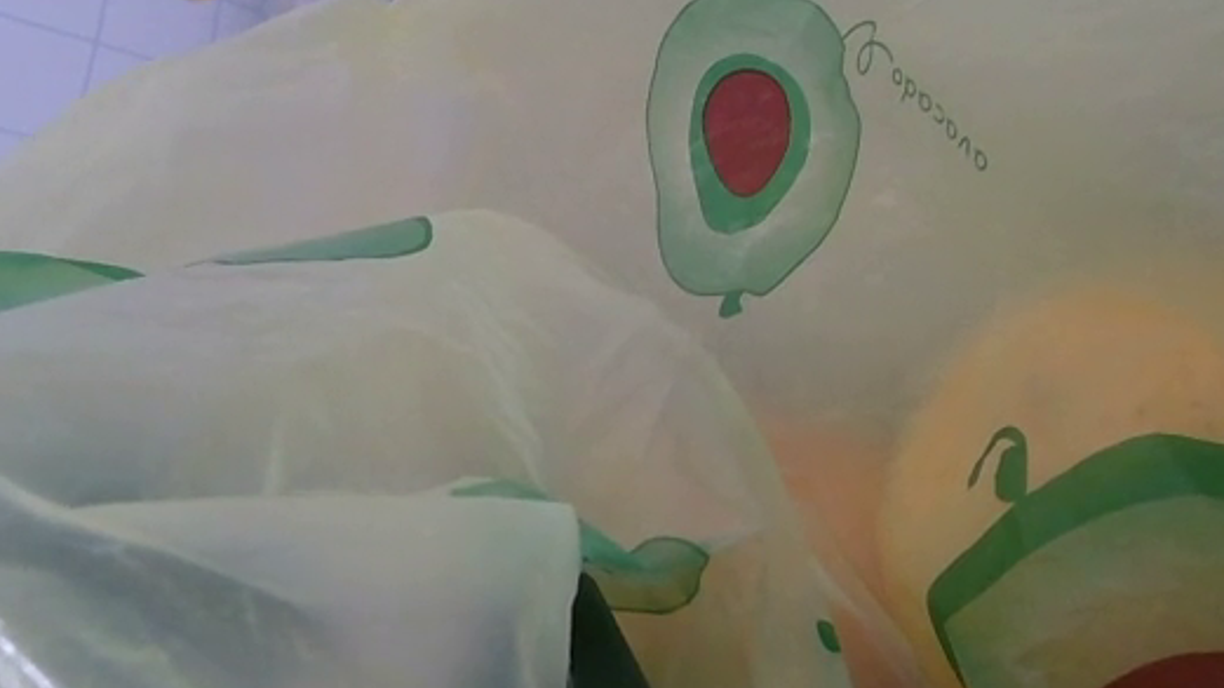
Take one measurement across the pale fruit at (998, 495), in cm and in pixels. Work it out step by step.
Real size: about 7.6 cm
Opposite edges: (888, 600), (1189, 316)
Apparent size = sqrt((1189 - 888)^2 + (600 - 316)^2) = 414 px
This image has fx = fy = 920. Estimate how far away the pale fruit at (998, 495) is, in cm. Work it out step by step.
Distance from the camera = focal length * real size / apparent size = 920 * 7.6 / 414 = 16.9 cm
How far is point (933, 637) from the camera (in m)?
0.17
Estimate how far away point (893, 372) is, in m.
0.20
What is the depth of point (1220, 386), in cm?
15.1
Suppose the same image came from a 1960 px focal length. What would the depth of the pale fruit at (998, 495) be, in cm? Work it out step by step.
Distance from the camera = focal length * real size / apparent size = 1960 * 7.6 / 414 = 36.0 cm
